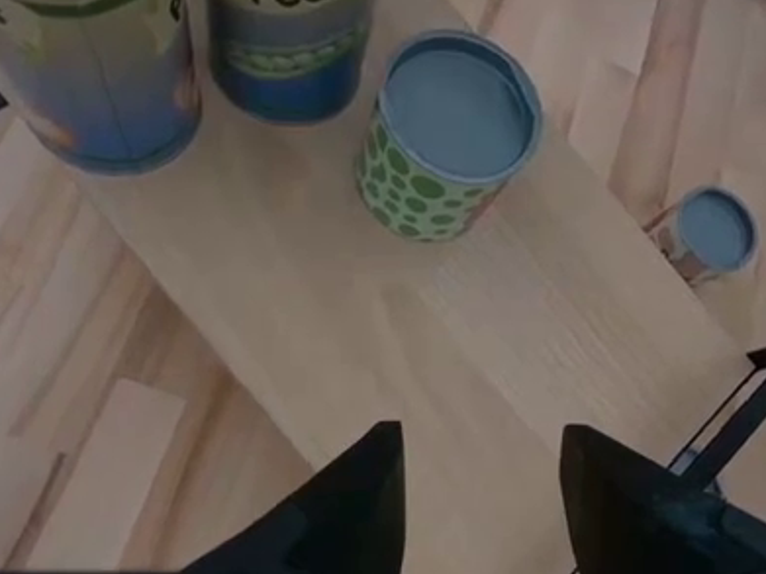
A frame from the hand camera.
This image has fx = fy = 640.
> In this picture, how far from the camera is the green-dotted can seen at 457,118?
Maybe 24.0 cm.
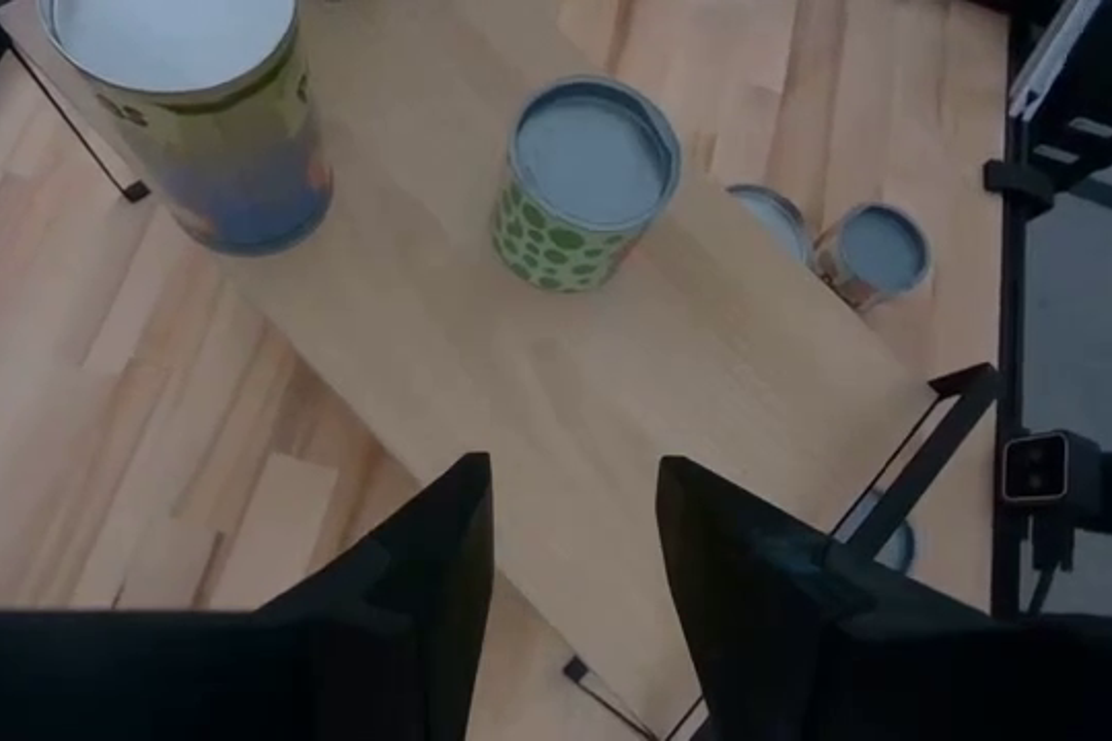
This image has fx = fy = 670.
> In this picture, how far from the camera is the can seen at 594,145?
Maybe 24.6 cm.
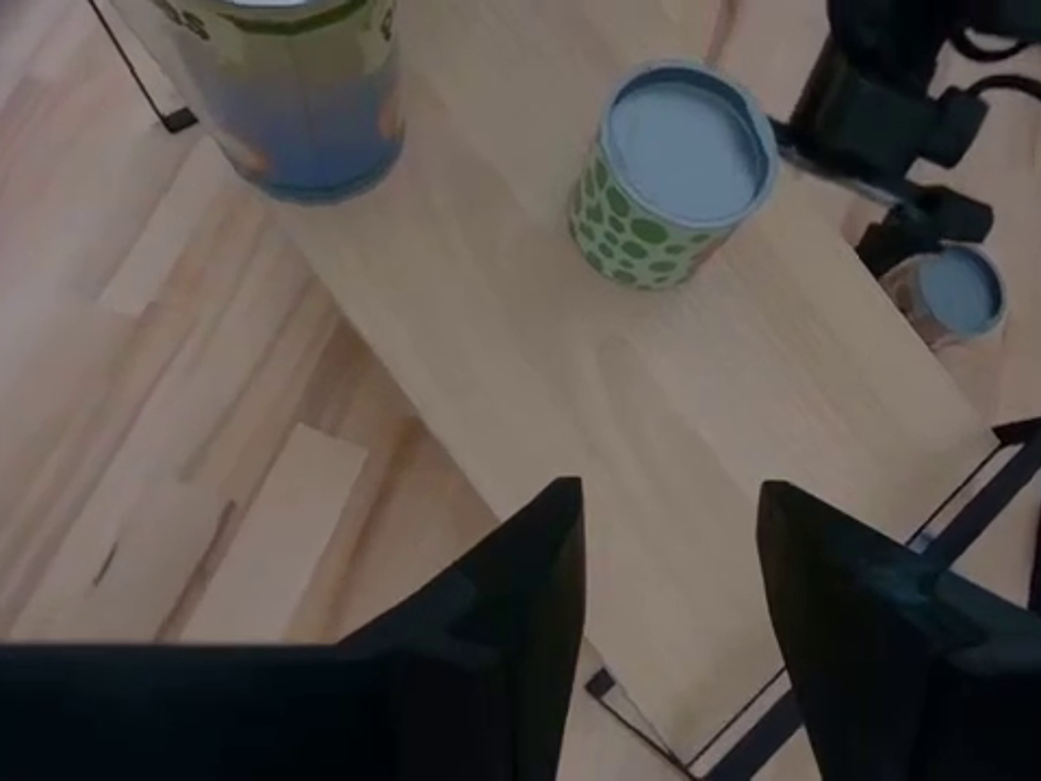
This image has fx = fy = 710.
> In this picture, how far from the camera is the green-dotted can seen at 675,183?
Maybe 24.0 cm.
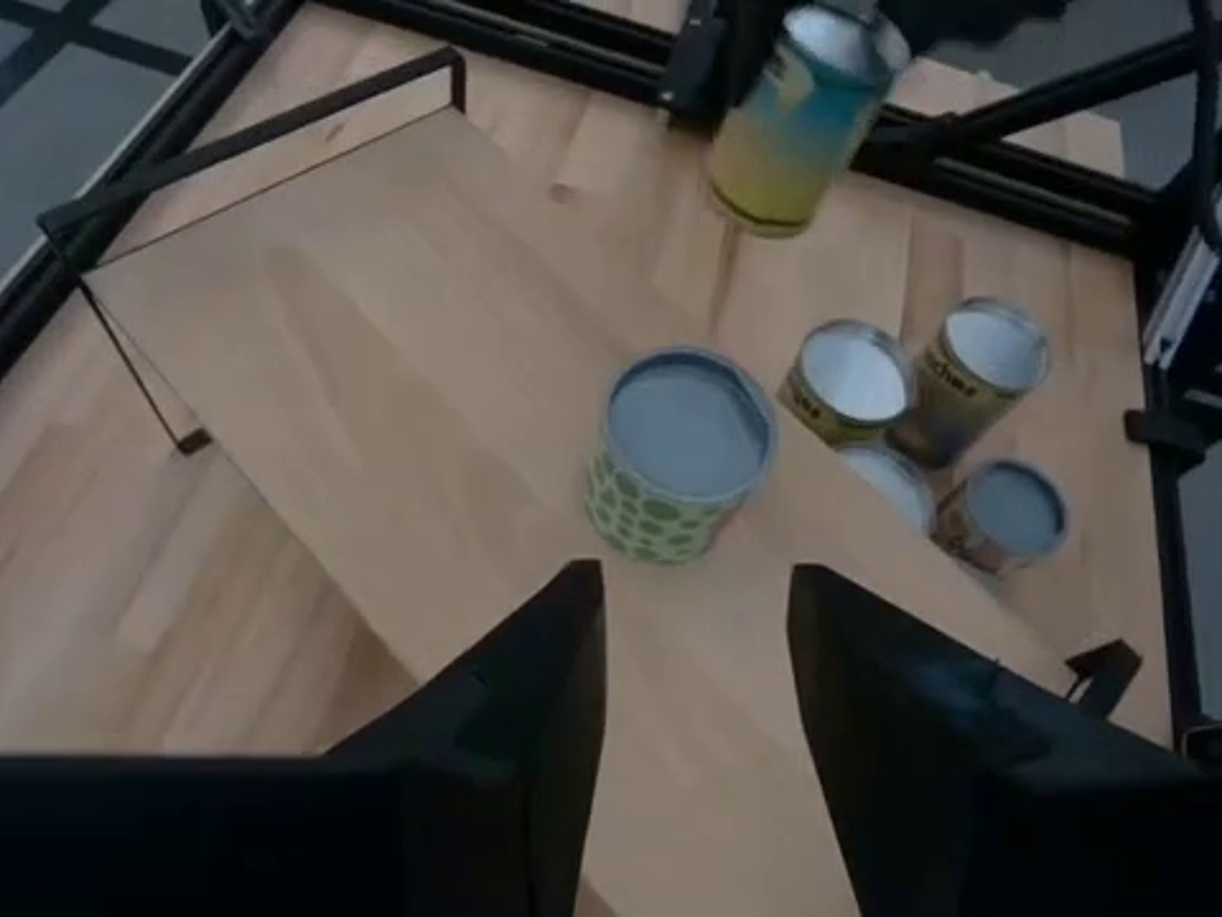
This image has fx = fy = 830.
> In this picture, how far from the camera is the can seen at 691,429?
Maybe 29.7 cm.
